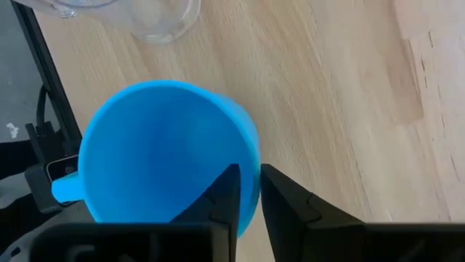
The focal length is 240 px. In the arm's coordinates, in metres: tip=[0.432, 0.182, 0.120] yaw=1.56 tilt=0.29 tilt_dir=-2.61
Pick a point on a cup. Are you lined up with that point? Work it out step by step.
Cup: pixel (170, 131)
Going straight down, the gripper lands at: (259, 143)
Gap right in the image ≈ -0.057 m
Gap up in the image ≈ 0.013 m
Image right, in the arm's axes = (cos(yaw), sin(yaw)) = (cos(1.56), sin(1.56)) = (0.011, 1.000)
Image up, in the arm's axes = (-sin(yaw), cos(yaw)) = (-1.000, 0.011)
Move = gap right × image right + gap up × image up = -0.057 × (0.011, 1.000) + 0.013 × (-1.000, 0.011) = (-0.014, -0.057) m
New position = tip + move = (0.432, 0.182) + (-0.014, -0.057) = (0.418, 0.125) m
Distance to move = √((-0.014)² + (-0.057)²) = 0.059 m
Lined up (within 0.02 m)? 0.059 ≥ 0.02, so no
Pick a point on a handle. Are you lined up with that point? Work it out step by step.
Handle: pixel (67, 185)
Going straight down, the gripper lands at: (259, 143)
Gap right in the image ≈ -0.101 m
Gap up in the image ≈ -0.013 m
Image right, in the arm's axes = (cos(yaw), sin(yaw)) = (cos(1.56), sin(1.56)) = (0.011, 1.000)
Image up, in the arm's axes = (-sin(yaw), cos(yaw)) = (-1.000, 0.011)
Move = gap right × image right + gap up × image up = -0.101 × (0.011, 1.000) + (-0.013) × (-1.000, 0.011) = (0.012, -0.101) m
New position = tip + move = (0.432, 0.182) + (0.012, -0.101) = (0.444, 0.081) m
Distance to move = √(0.012² + (-0.101)²) = 0.102 m
Lined up (within 0.02 m)? 0.102 ≥ 0.02, so no
